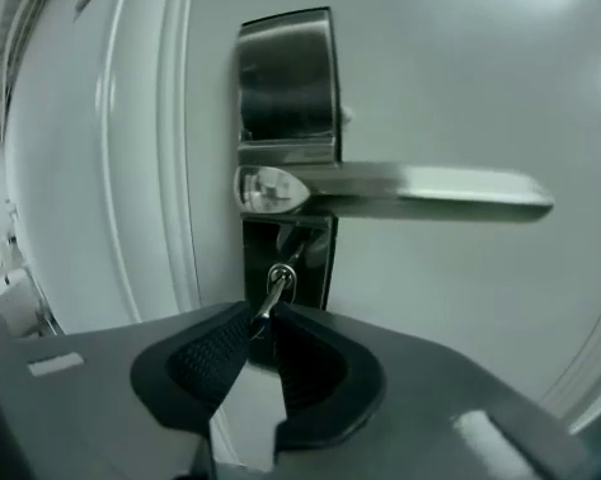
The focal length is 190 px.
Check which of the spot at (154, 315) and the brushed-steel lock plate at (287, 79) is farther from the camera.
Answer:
the spot at (154, 315)
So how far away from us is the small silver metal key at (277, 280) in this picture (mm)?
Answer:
~144 mm
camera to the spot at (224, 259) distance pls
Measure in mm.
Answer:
~160 mm
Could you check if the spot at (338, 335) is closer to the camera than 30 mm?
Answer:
no
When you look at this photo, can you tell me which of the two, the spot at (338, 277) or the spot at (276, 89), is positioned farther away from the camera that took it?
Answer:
the spot at (338, 277)
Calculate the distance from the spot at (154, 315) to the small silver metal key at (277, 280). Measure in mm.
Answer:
~180 mm
